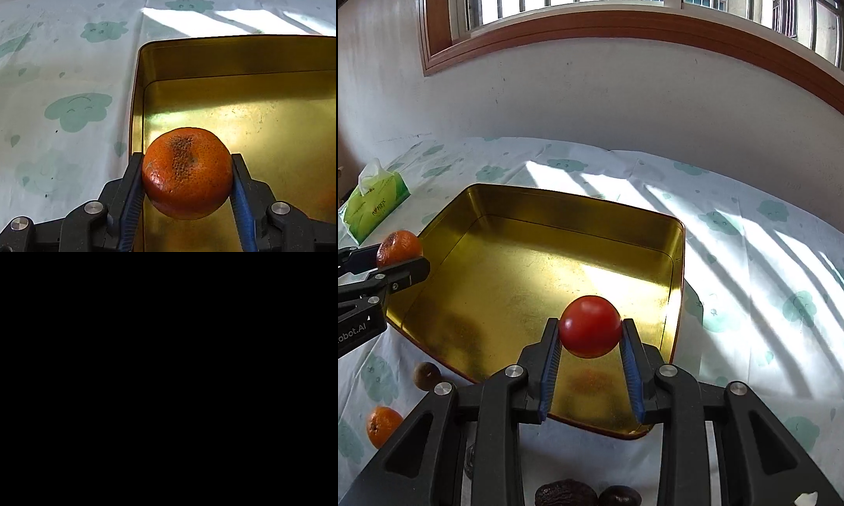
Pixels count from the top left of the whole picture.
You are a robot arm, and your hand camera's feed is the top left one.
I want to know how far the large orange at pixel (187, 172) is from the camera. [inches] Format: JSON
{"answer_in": 3.7}
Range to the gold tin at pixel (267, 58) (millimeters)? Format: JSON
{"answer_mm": 235}
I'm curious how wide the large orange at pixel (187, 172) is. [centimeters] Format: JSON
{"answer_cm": 3.7}
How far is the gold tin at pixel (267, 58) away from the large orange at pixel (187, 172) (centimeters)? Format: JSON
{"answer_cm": 17.3}
